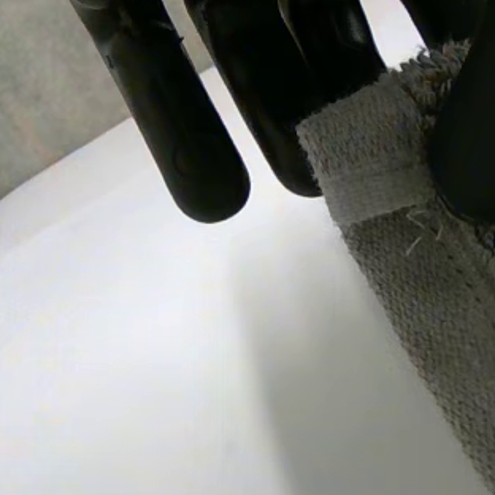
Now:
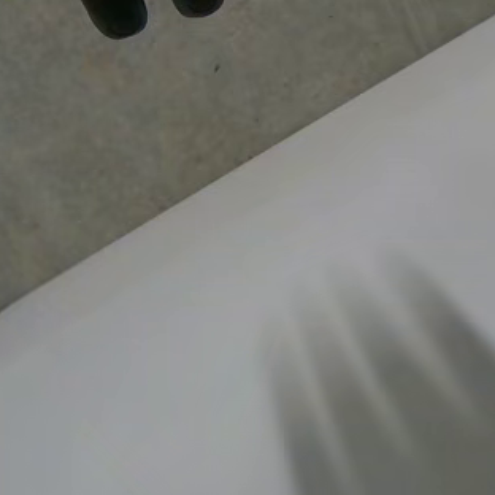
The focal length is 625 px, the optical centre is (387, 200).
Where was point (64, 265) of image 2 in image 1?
[73, 144]
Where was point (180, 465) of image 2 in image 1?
[264, 356]
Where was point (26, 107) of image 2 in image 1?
out of view
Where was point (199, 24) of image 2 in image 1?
out of view
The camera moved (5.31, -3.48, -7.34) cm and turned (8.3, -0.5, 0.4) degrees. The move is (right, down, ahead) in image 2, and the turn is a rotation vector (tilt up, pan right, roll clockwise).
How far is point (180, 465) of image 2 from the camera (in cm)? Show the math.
Match in image 1: (264, 356)
Lens distortion: small
Without the rotation = (264, 356) rotated by (-8.3, 0.5, -0.4) degrees = (265, 457)
Parallax in x = 265 - 180 = 85 px
Pixels from centre = 265 - 387 = -122 px
Depth = (focal length × move right - pixels from centre × move ahead) / parallax = (625 × 5.31 - (-122) × (-7.34)) / 85 = (3318.75 - 895.48) / 85 = 2423.27 / 85 = 28.5 cm
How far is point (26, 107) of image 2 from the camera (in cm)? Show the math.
Match in image 1: out of view, so can't triangulate
Estimated depth ≈ 59.3 cm
